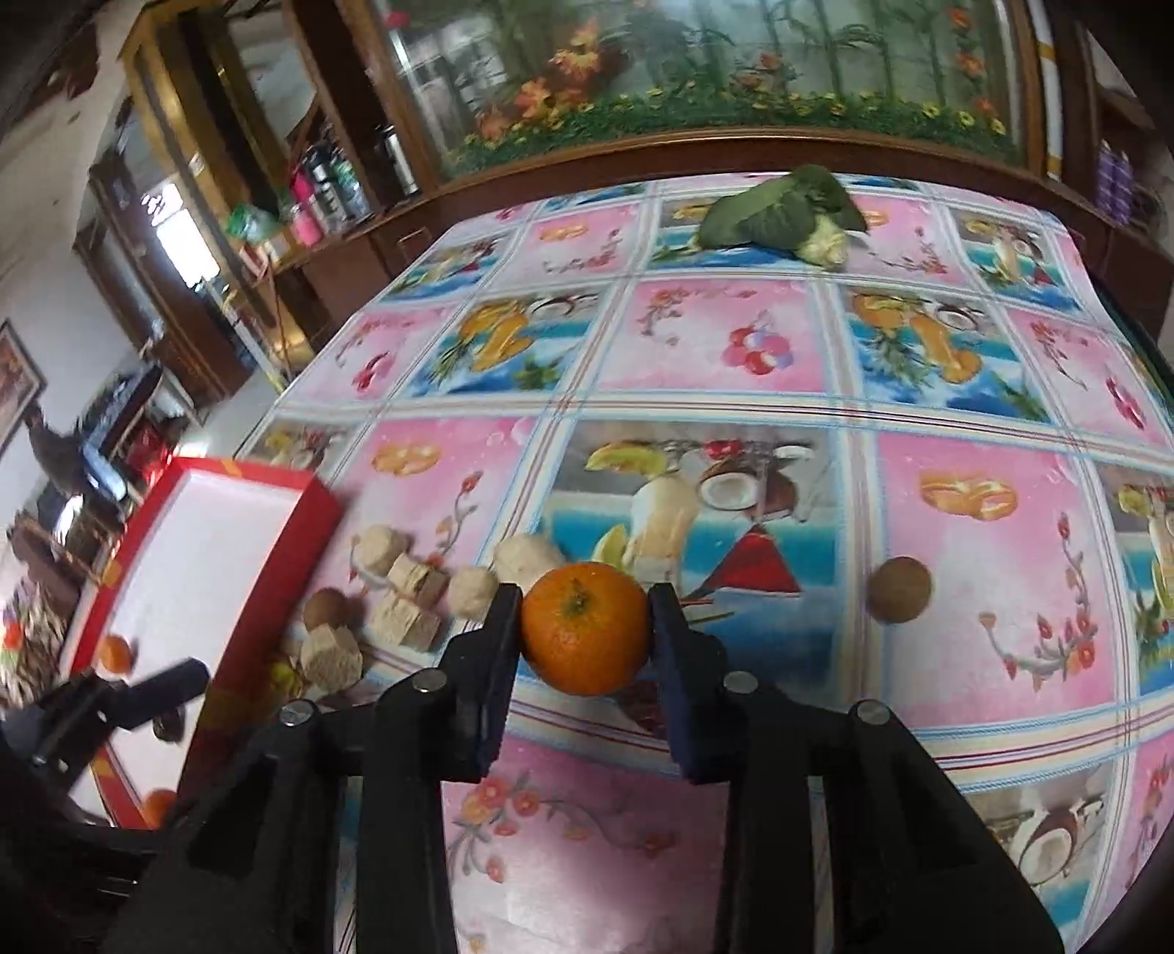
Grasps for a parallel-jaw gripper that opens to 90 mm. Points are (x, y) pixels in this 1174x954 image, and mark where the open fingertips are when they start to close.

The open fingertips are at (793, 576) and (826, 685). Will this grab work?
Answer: No

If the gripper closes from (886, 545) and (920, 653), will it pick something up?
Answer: Yes

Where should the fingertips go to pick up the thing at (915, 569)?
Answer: [[848, 561], [937, 638]]

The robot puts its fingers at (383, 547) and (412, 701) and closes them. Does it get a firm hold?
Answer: No

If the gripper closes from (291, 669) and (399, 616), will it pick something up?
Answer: No

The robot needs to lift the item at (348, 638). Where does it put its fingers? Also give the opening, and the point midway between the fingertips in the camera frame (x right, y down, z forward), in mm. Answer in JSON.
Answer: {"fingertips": [[335, 573], [351, 724]], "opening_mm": 81, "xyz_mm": [-108, 71, 173]}

